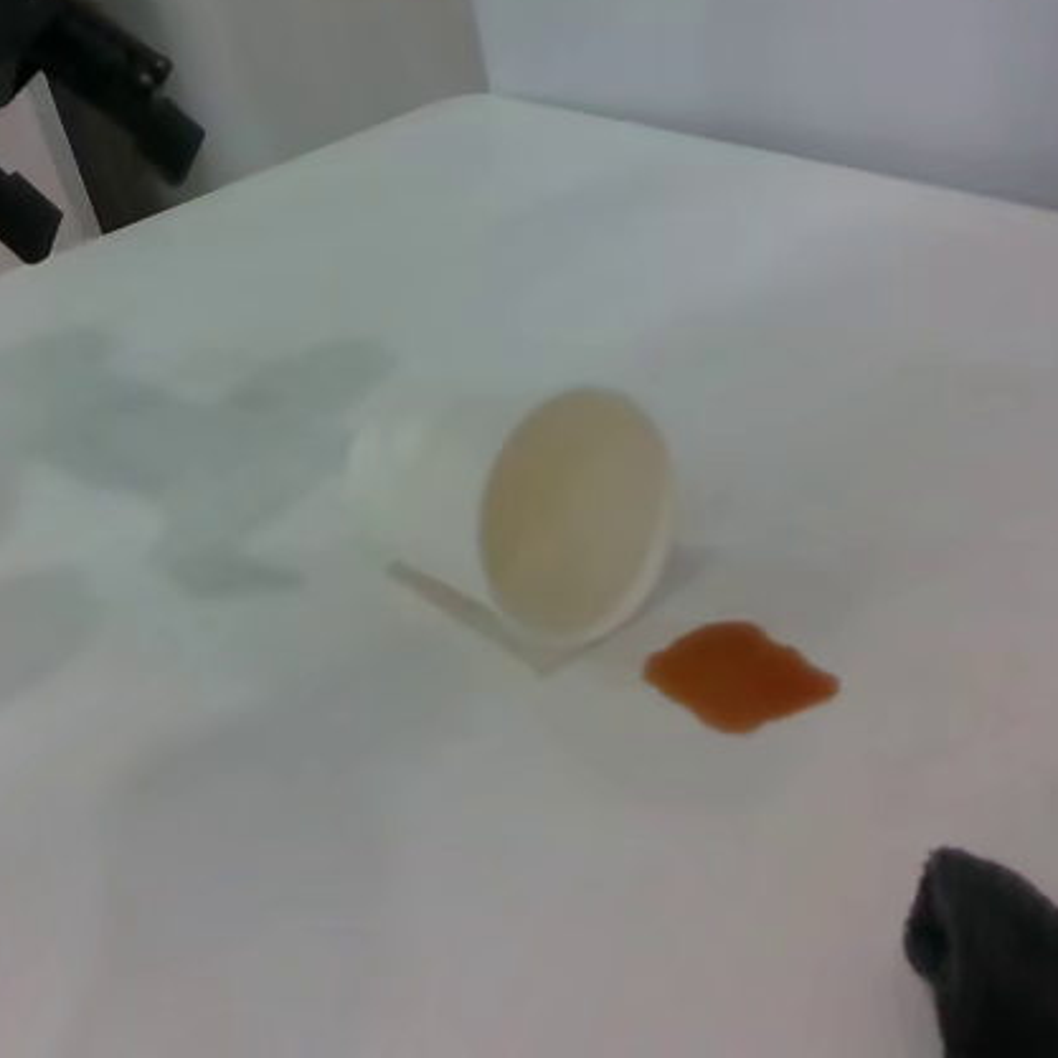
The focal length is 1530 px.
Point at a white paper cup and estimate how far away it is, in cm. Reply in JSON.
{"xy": [529, 506], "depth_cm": 45.0}
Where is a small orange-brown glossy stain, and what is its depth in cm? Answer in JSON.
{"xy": [724, 671], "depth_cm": 42.5}
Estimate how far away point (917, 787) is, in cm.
37.0
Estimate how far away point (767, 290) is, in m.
0.632
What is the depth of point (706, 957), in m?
0.339
